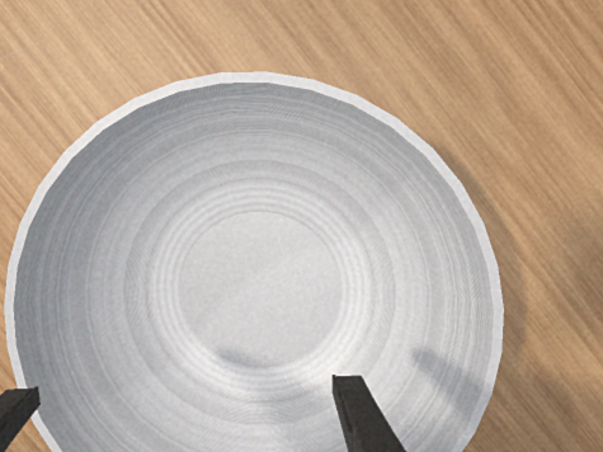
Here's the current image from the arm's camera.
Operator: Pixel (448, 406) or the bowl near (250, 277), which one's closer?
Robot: Pixel (448, 406) is closer to the camera.
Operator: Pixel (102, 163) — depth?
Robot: Its depth is about 177 mm.
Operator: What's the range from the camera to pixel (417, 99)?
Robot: Its depth is about 210 mm.
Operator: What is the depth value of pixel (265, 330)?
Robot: Somewhere near 219 mm.
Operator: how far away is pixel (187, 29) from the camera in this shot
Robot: 207 mm, roughly.
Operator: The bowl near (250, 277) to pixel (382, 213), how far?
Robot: 57 mm or so.
